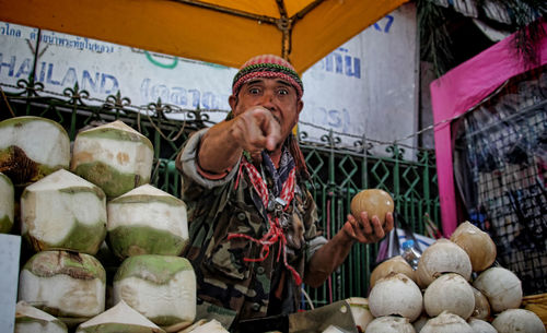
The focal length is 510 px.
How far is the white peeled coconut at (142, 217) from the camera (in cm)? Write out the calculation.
Edges: (107, 222), (187, 222)
Real size ≈ 20.1 cm
Apparent size = 187 - 107 = 80 px
Depth = focal length * real size / apparent size = 510 * 20.1 / 80 = 128.1 cm
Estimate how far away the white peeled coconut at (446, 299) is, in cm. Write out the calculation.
Edges: (423, 296), (475, 297)
Real size ≈ 17.4 cm
Apparent size = sqrt((475 - 423)^2 + (297 - 296)^2) = 52 px
Depth = focal length * real size / apparent size = 510 * 17.4 / 52 = 170.7 cm
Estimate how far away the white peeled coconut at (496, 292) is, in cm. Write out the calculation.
Edges: (487, 269), (516, 308)
Real size ≈ 18.4 cm
Apparent size = sqrt((516 - 487)^2 + (308 - 269)^2) = 49 px
Depth = focal length * real size / apparent size = 510 * 18.4 / 49 = 191.5 cm
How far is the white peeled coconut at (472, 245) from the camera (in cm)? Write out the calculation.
Edges: (460, 224), (490, 266)
Real size ≈ 20.6 cm
Apparent size = sqrt((490 - 460)^2 + (266 - 224)^2) = 52 px
Depth = focal length * real size / apparent size = 510 * 20.6 / 52 = 202.0 cm
